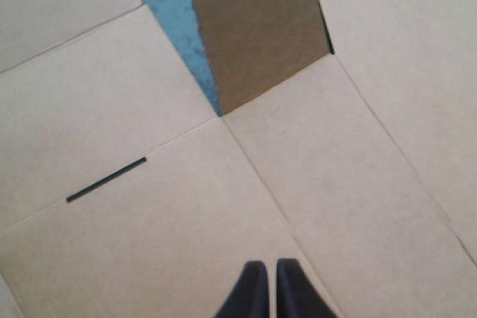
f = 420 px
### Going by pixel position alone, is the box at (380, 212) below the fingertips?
no

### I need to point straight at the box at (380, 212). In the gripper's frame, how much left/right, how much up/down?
right by 85 millimetres, then down by 60 millimetres

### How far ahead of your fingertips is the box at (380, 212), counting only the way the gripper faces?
approx. 183 millimetres

